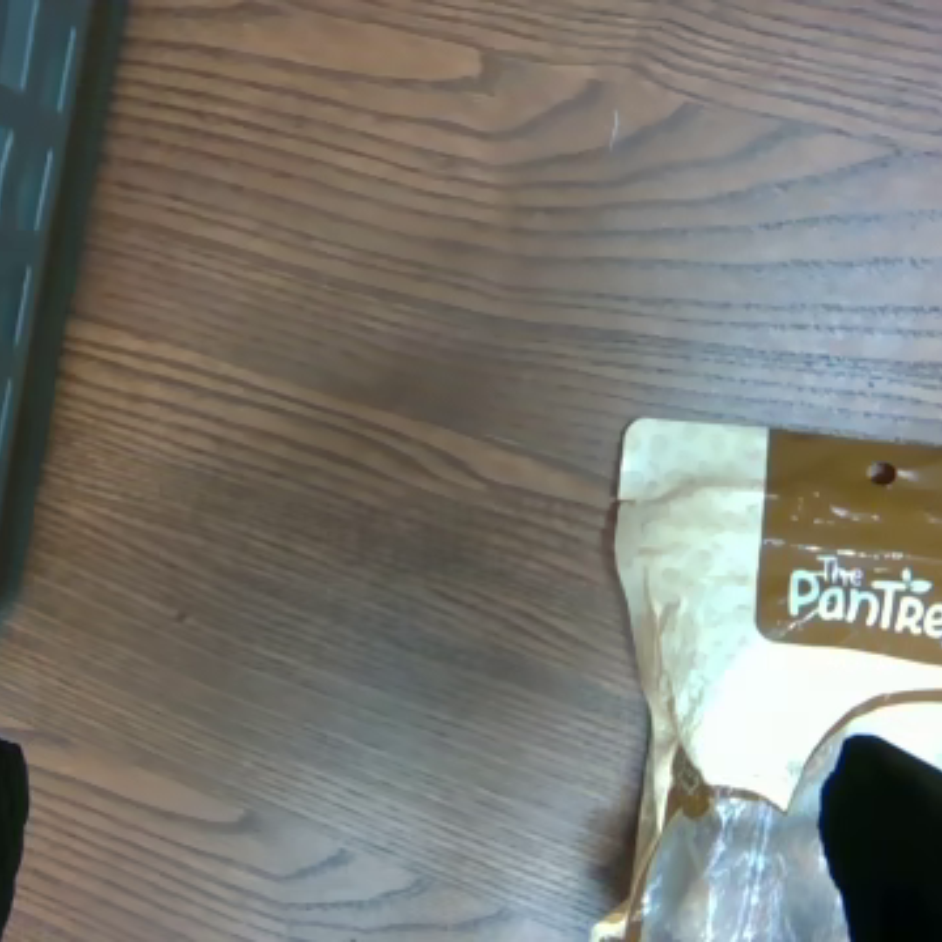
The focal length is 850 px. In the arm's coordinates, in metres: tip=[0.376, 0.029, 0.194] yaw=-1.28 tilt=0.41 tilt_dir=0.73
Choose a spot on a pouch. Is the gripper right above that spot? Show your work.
Pouch: at (883, 603)
Where the gripper would land: (518, 525)
Offset right in the picture: about 0.107 m
Offset up in the picture: about -0.014 m
Picture right, in the arm's axes = (cos(yaw), sin(yaw)) = (cos(-1.28), sin(-1.28)) = (0.287, -0.958)
Picture up, in the arm's axes = (-sin(yaw), cos(yaw)) = (0.958, 0.287)
Move = offset right * picture right + offset up * picture up = 0.107 * (0.287, -0.958) + (-0.014) * (0.958, 0.287) = (0.017, -0.107) m
Target = tip + move = (0.376, 0.029) + (0.017, -0.107) = (0.393, -0.078) m
Distance to move = sqrt(0.017^2 + (-0.107)^2) = 0.108 m
Lined up (within 0.02 m)? 0.108 >= 0.02, so no
